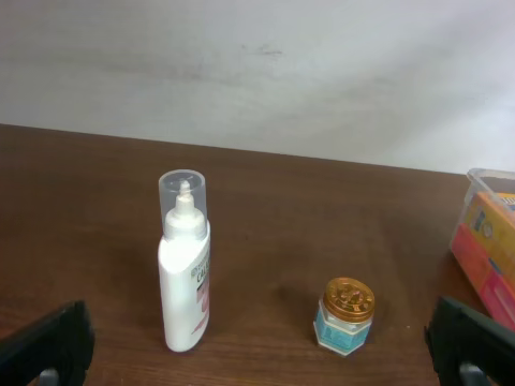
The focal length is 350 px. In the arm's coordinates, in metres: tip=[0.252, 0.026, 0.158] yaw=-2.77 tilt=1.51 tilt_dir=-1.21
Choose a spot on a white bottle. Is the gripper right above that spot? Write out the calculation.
White bottle: pixel (185, 241)
Spot straight below the gripper: below the picture
Offset right in the picture ≈ -0.044 m
Offset up in the picture ≈ 0.116 m
Picture right, in the arm's axes = (cos(yaw), sin(yaw)) = (cos(-2.77), sin(-2.77)) = (-0.932, -0.363)
Picture up, in the arm's axes = (-sin(yaw), cos(yaw)) = (0.363, -0.932)
Move = offset right · picture right + offset up · picture up = -0.044 · (-0.932, -0.363) + 0.116 · (0.363, -0.932) = (0.083, -0.092) m
New position = tip + move = (0.252, 0.026) + (0.083, -0.092) = (0.335, -0.066) m
Distance to move = √(0.083² + (-0.092)²) = 0.124 m
Lined up (within 0.02 m)? 0.124 ≥ 0.02, so no
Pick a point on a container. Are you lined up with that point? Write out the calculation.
Container: pixel (342, 322)
Spot straight below the gripper: below the picture
Offset right in the picture ≈ 0.074 m
Offset up in the picture ≈ 0.115 m
Picture right, in the arm's axes = (cos(yaw), sin(yaw)) = (cos(-2.77), sin(-2.77)) = (-0.932, -0.363)
Picture up, in the arm's axes = (-sin(yaw), cos(yaw)) = (0.363, -0.932)
Move = offset right · picture right + offset up · picture up = 0.074 · (-0.932, -0.363) + 0.115 · (0.363, -0.932) = (-0.027, -0.134) m
New position = tip + move = (0.252, 0.026) + (-0.027, -0.134) = (0.225, -0.108) m
Distance to move = √((-0.027)² + (-0.134)²) = 0.137 m
Lined up (within 0.02 m)? 0.137 ≥ 0.02, so no
